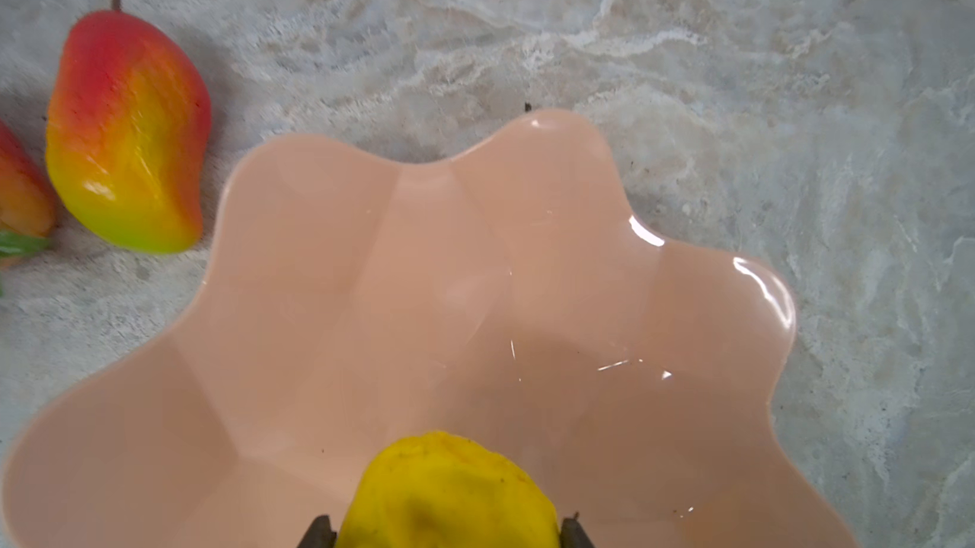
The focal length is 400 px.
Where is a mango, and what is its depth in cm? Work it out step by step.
Position in the image: (131, 108)
Endpoints: (119, 245), (137, 17)
Span in pixels = sqrt((137 - 119)^2 + (245 - 17)^2) = 229 px
Real span: about 8.2 cm
Distance from the camera = focal length * real span / span in pixels = 400 * 8.2 / 229 = 14.3 cm
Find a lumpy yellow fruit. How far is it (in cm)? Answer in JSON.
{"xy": [451, 515], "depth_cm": 7.9}
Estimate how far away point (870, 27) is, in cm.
27.4
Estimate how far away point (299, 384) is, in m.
0.17
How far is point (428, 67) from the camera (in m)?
0.21
